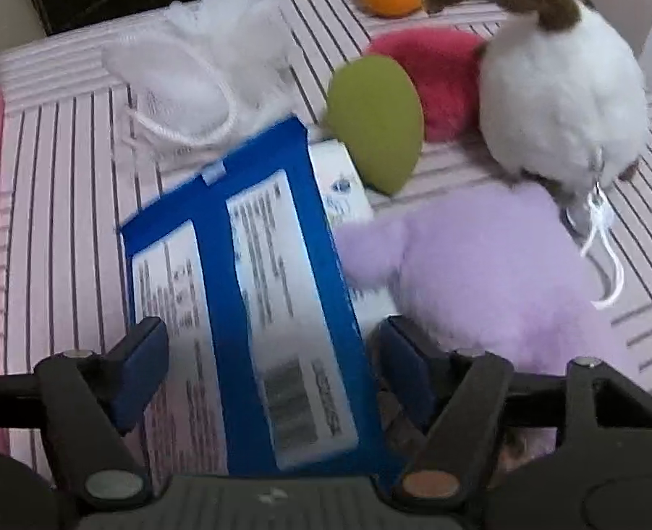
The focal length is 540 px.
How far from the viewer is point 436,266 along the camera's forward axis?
157mm

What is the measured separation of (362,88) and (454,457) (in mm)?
168

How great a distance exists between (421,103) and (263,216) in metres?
0.098

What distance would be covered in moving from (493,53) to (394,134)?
0.052 metres

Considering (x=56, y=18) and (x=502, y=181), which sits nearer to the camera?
(x=502, y=181)

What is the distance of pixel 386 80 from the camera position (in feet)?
0.686

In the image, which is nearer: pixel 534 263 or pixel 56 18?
pixel 534 263

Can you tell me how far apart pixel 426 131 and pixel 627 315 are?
119 millimetres

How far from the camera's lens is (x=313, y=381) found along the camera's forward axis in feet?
0.442

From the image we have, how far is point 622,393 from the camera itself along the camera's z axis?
0.284ft

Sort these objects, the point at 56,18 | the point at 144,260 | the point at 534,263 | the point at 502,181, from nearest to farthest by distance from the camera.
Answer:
the point at 534,263 < the point at 144,260 < the point at 502,181 < the point at 56,18

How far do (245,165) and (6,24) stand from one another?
911 mm

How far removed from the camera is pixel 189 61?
0.199 metres

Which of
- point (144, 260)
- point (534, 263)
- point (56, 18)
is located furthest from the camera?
point (56, 18)

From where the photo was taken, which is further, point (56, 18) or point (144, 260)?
point (56, 18)

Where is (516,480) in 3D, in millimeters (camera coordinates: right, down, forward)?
(24, 28, 62)

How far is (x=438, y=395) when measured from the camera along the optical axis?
0.109 m

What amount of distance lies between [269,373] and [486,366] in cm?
6.0

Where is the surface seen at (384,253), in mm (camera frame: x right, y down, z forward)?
(18, -3, 164)

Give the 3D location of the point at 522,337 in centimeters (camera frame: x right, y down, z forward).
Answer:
(5.6, 2.2, 14.7)

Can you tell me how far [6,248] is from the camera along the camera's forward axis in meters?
0.203

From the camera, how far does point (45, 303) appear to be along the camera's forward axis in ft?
0.626

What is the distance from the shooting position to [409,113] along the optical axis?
0.212m
